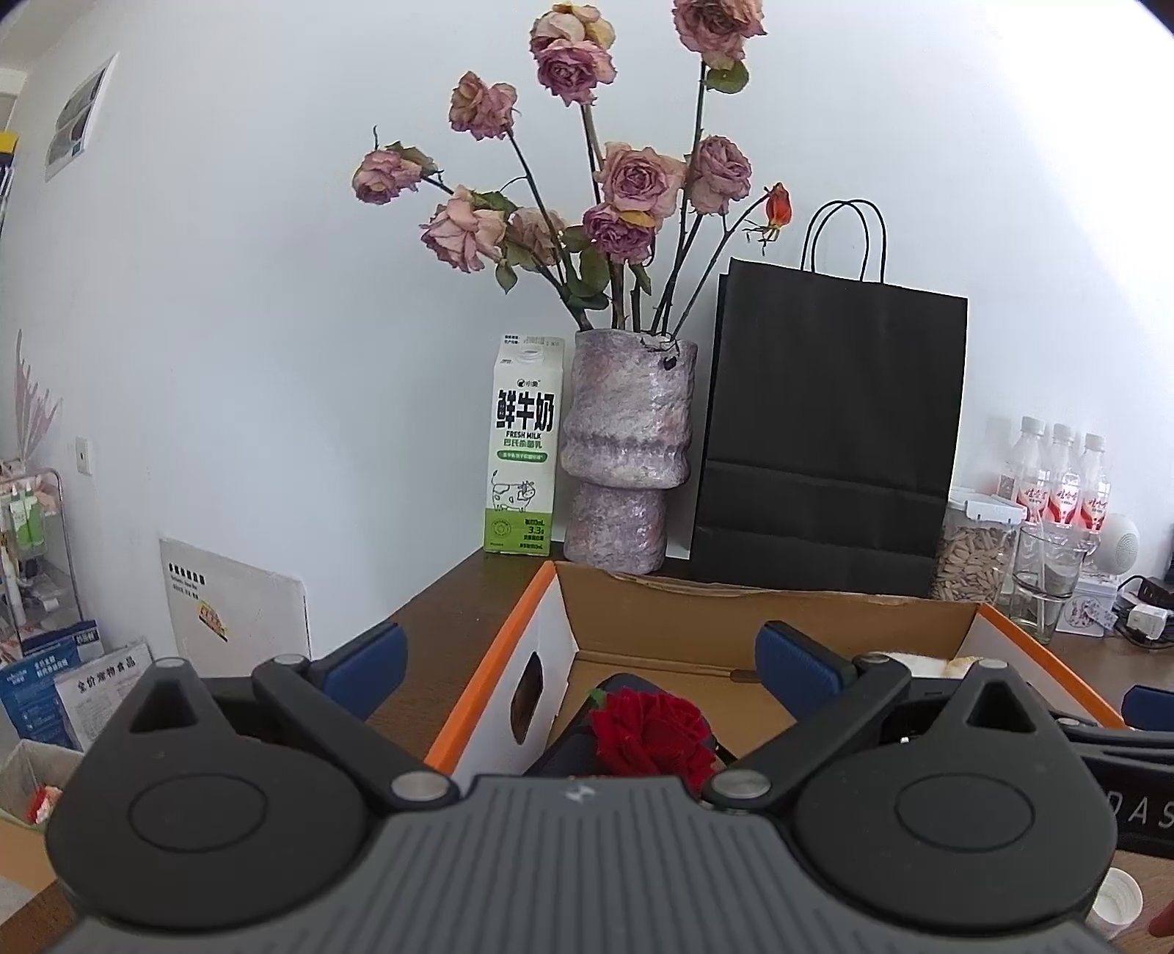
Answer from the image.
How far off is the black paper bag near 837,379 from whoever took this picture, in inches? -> 18.6 inches.
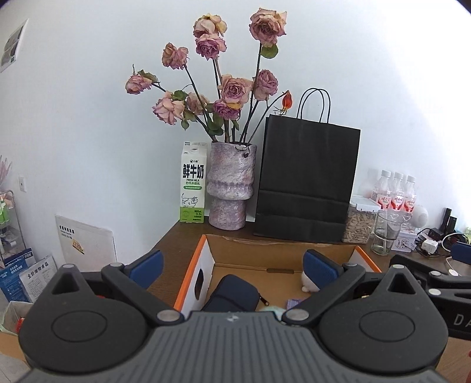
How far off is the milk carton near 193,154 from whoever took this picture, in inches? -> 23.2 inches.
